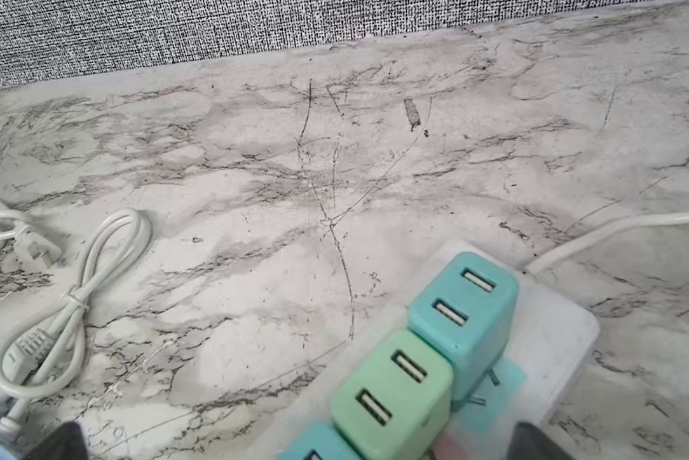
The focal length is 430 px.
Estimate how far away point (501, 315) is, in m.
0.156
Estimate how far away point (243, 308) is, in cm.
27.3
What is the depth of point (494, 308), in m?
0.155
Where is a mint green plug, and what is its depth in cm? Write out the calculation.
Location: (391, 404)
Opposite edges: (356, 450), (443, 358)
Size in the image = √((443 − 356)² + (450 − 358)²) = 127 px
True size ≈ 4.1 cm
Depth = focal length × true size / size in the image = 430 × 4.1 / 127 = 13.9 cm
